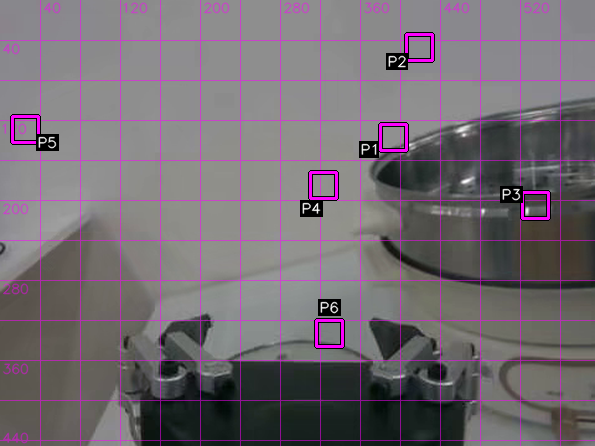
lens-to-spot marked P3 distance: 11.2 inches
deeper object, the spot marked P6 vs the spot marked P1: The spot marked P1
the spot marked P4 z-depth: 29.7 inches
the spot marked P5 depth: 27.0 inches
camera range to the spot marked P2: 27.0 inches
